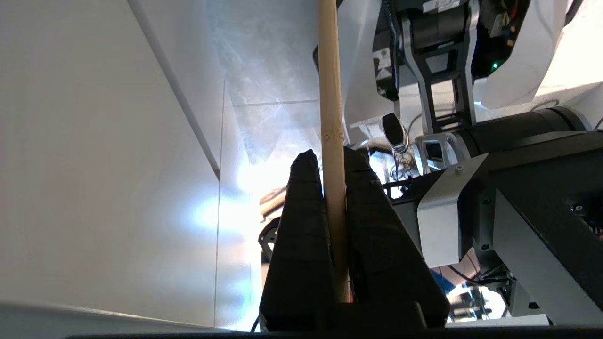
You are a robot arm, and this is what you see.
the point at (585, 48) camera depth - 103.1 centimetres
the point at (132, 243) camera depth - 32.8 centimetres
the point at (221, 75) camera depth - 92.8 centimetres
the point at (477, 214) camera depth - 39.8 centimetres
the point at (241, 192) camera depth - 110.5 centimetres
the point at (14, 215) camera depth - 19.5 centimetres
